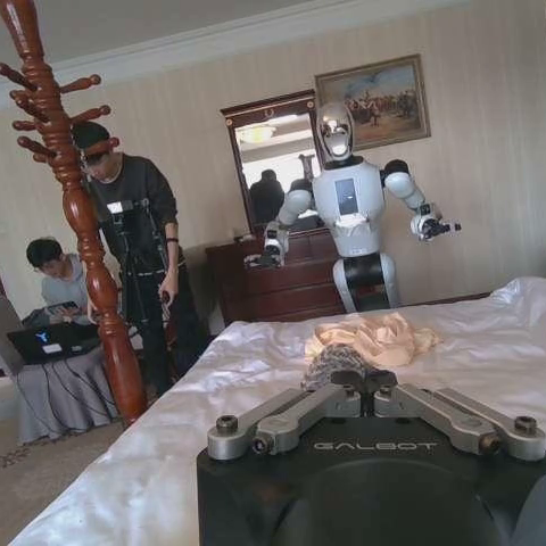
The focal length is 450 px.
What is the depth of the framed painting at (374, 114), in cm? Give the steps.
Real size ≈ 61.9 cm
Opposite edges: (365, 64), (381, 146)
Apparent size = √((381 - 365)² + (146 - 64)²) = 84 px
Depth = focal length · real size / apparent size = 450 · 61.9 / 84 = 331.6 cm
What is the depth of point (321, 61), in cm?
341.7
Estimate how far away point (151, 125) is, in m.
3.621
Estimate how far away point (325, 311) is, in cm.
332.4
